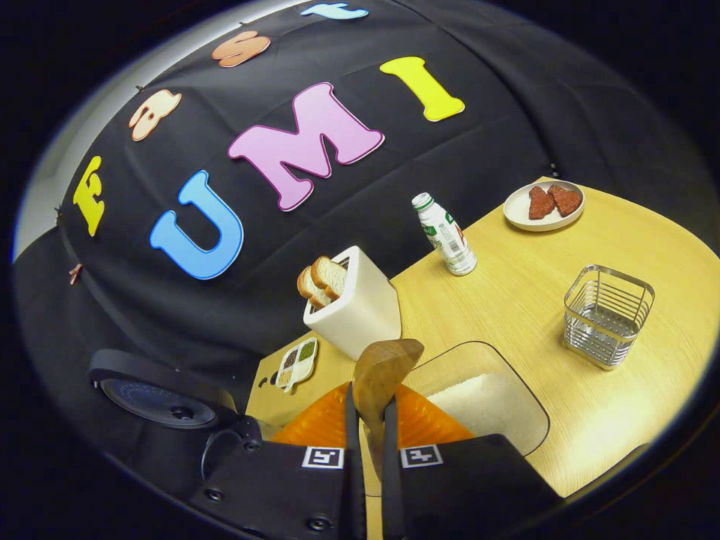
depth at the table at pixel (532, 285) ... 0.336 m
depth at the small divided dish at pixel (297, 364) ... 0.575 m
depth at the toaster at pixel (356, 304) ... 0.393 m
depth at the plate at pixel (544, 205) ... 0.420 m
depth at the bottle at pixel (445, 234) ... 0.425 m
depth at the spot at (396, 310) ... 0.492 m
